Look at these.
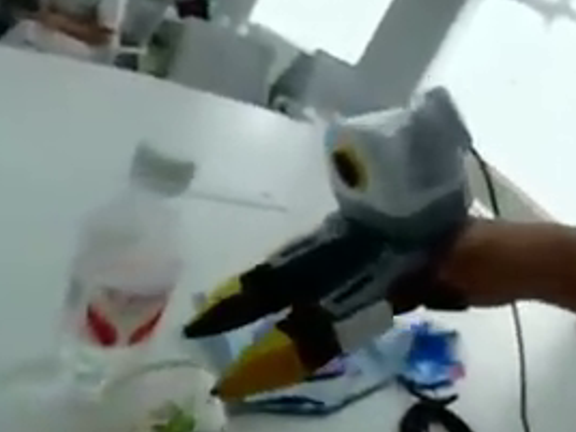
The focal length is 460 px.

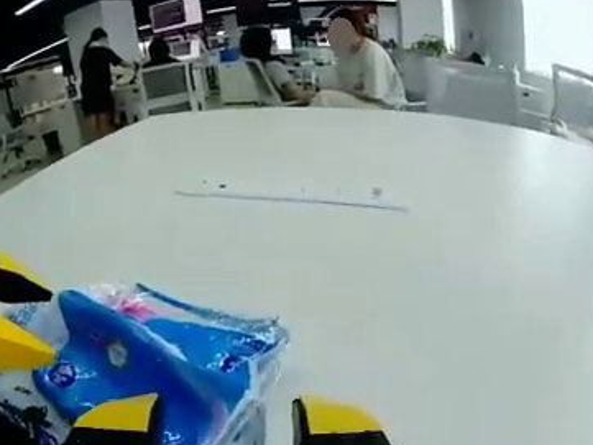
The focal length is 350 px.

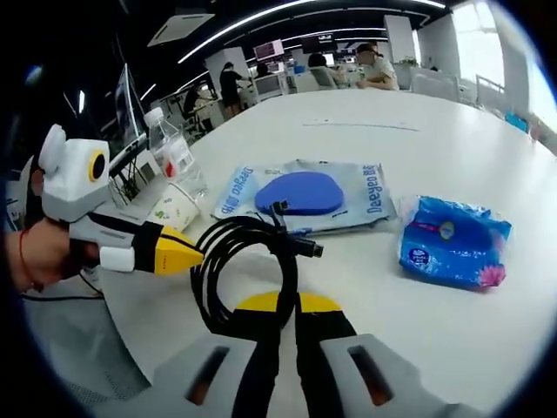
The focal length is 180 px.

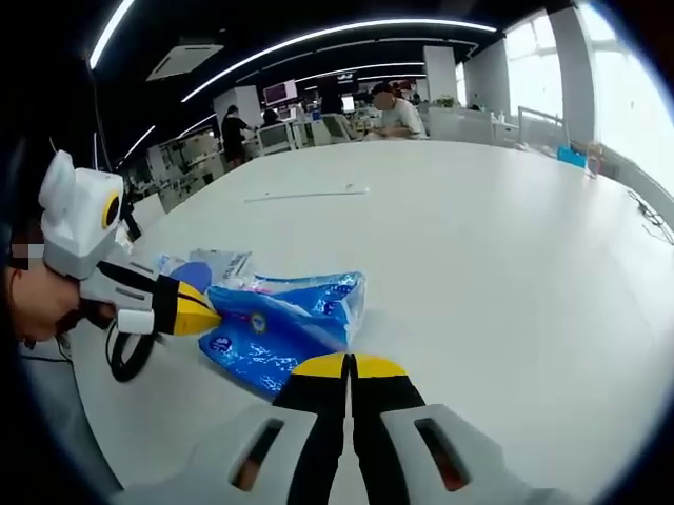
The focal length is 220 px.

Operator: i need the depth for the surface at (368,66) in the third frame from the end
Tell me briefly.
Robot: Roughly 73.3 inches.
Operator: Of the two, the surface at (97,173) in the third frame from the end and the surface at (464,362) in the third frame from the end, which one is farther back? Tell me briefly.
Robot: Farther: the surface at (97,173) in the third frame from the end
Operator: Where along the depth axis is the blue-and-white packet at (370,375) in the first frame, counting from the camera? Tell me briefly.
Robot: Roughly 17.3 inches.
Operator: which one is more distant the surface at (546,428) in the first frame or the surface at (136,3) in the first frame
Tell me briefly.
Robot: The surface at (136,3) in the first frame lies farther out.
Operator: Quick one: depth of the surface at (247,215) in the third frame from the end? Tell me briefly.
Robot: Maybe 14.7 inches.
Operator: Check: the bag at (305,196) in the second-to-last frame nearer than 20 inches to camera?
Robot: yes
